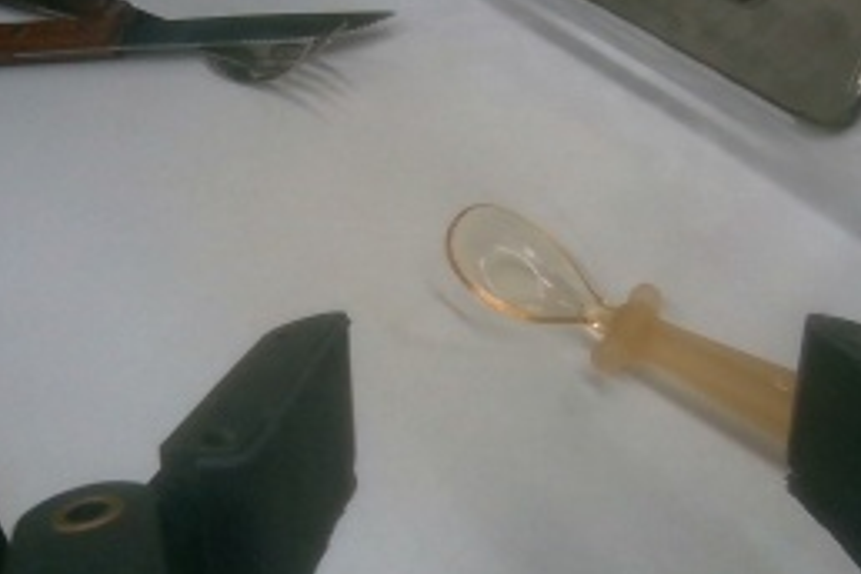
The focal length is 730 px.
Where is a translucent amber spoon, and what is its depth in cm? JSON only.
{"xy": [515, 268], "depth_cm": 21.0}
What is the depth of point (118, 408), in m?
0.196
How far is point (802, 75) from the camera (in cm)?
21.6
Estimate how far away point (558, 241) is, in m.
0.214
